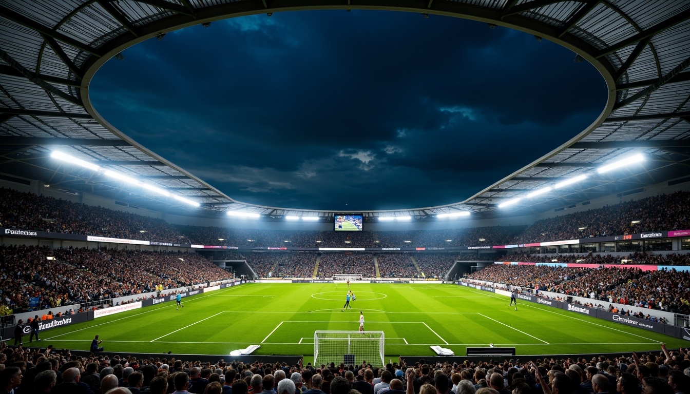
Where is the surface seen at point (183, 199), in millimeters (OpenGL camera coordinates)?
(-27168, -388, -56375)

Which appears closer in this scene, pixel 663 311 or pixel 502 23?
pixel 502 23

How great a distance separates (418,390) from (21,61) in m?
23.1

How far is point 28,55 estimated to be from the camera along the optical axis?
16.4 metres

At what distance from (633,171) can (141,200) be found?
6729 cm

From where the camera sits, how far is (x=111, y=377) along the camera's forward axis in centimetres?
534

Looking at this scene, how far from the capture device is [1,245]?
30.4 metres

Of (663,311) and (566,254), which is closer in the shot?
(663,311)

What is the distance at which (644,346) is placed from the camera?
21.0 metres

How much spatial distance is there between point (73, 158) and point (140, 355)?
74.0ft

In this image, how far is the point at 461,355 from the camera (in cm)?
1872

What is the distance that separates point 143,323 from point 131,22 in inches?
908

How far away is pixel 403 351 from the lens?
19672mm

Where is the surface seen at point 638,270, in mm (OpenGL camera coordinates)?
(29104, -7244, -33281)

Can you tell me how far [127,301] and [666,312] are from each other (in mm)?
46190

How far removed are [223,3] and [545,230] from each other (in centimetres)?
6097

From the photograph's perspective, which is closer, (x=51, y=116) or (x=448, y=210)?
(x=51, y=116)

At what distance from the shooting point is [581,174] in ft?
131

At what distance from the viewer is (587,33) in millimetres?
15617

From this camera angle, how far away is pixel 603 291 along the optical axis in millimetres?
33125

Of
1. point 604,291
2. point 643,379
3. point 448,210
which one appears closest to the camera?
point 643,379

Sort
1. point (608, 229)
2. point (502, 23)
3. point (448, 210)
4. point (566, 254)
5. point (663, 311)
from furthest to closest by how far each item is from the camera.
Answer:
point (448, 210), point (566, 254), point (608, 229), point (663, 311), point (502, 23)

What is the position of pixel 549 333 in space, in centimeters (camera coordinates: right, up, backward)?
(1488, -997, -2450)
